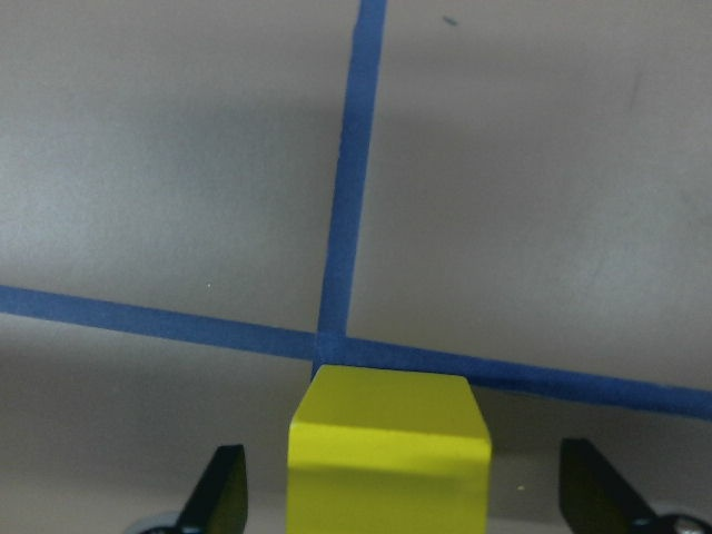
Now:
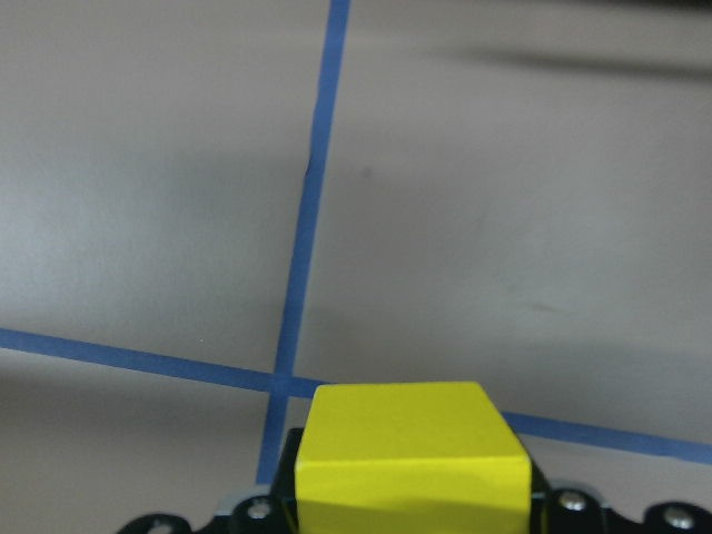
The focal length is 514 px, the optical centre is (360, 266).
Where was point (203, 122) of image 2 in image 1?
out of view
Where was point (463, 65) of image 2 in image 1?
out of view
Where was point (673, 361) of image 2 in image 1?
out of view
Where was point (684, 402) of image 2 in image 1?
out of view
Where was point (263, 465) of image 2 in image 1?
hidden
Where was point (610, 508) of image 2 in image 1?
on the gripper
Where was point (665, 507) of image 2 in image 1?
on the gripper
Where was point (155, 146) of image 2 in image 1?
out of view
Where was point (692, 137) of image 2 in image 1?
out of view
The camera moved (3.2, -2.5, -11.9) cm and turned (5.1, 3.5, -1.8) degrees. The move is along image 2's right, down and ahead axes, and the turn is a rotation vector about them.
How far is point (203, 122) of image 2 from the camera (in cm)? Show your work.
In image 1: out of view, so can't triangulate
Depth ≈ 28.9 cm
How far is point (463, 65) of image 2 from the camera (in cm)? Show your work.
In image 1: out of view, so can't triangulate
Depth ≈ 28.7 cm
